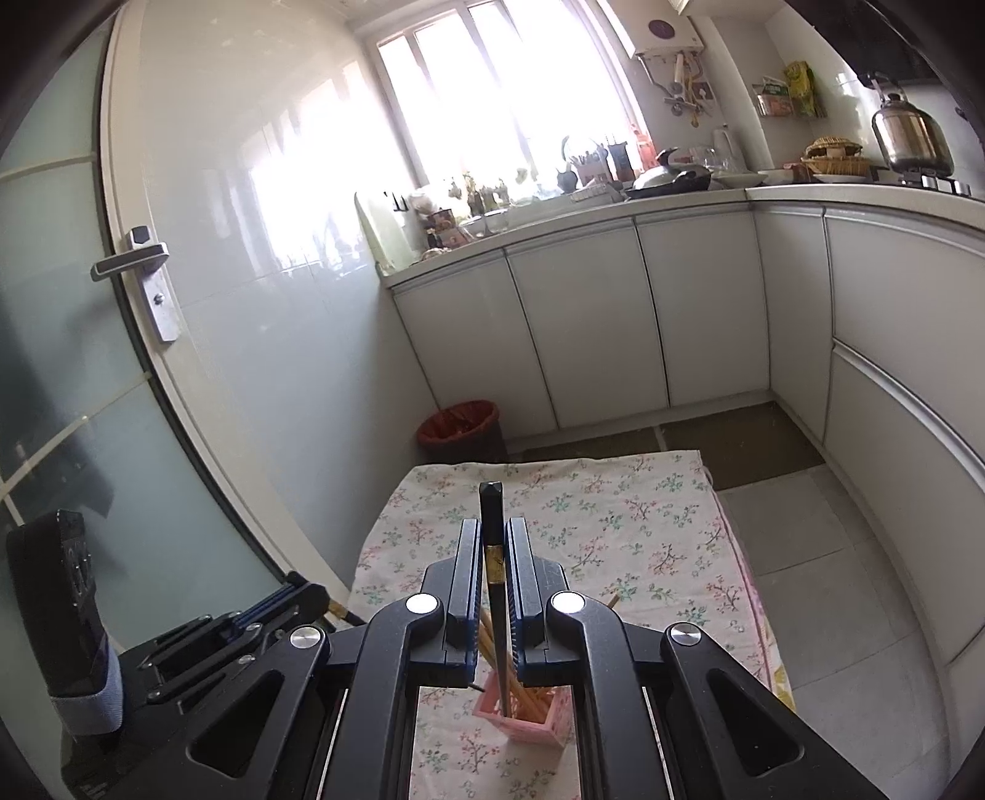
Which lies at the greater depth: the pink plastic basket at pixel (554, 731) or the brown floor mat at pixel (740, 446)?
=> brown floor mat
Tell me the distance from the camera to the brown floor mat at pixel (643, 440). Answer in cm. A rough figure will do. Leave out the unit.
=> 121
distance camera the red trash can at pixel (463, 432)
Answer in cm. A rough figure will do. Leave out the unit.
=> 124
